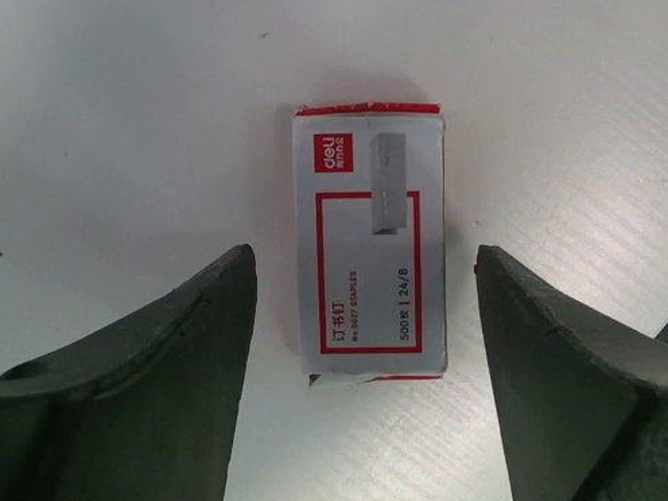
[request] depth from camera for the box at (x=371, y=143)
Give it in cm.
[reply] approx. 14.8 centimetres
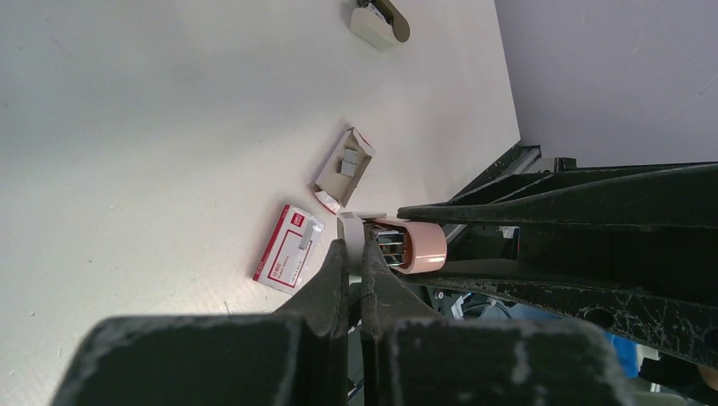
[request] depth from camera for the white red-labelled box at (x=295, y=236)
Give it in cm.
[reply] approx. 30.4 centimetres
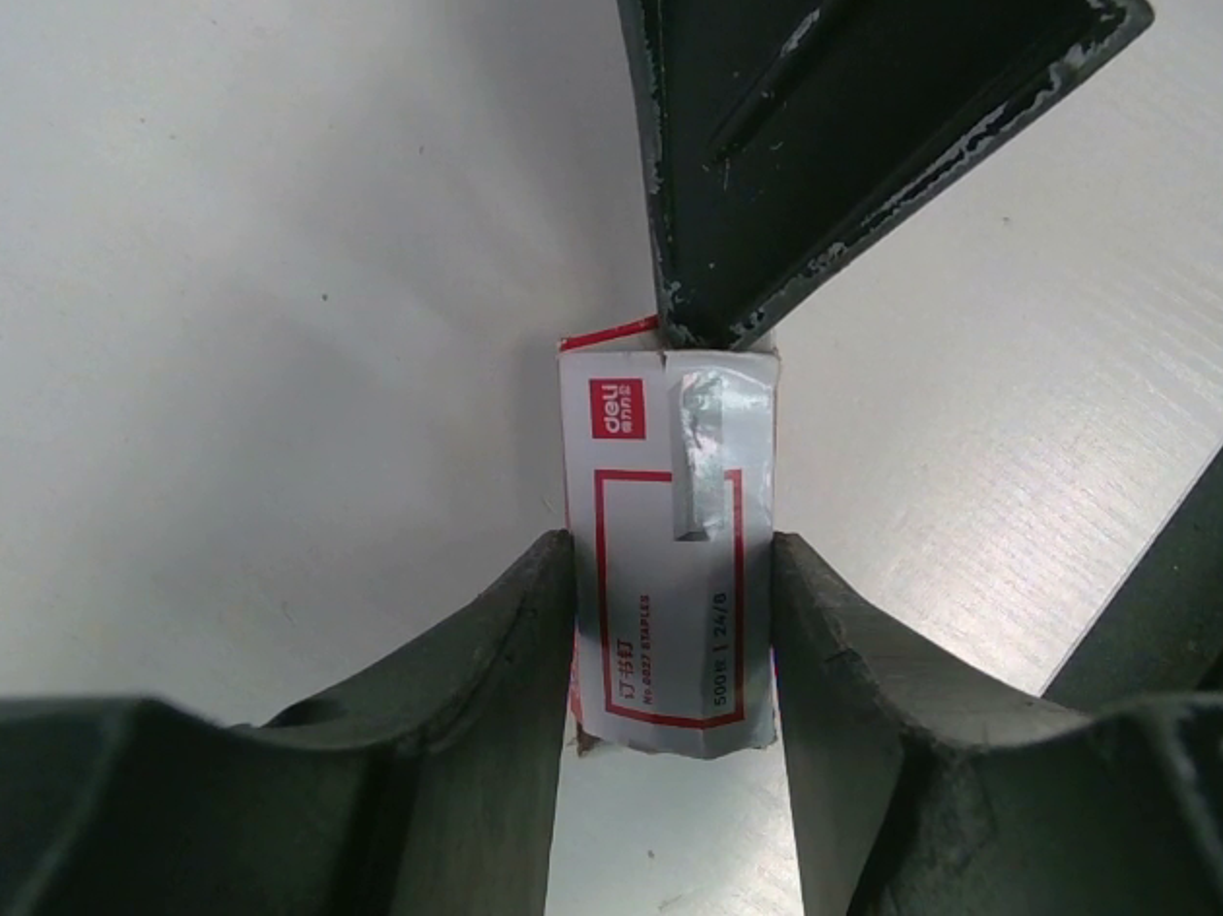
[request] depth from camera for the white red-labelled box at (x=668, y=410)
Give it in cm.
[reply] approx. 13.5 centimetres
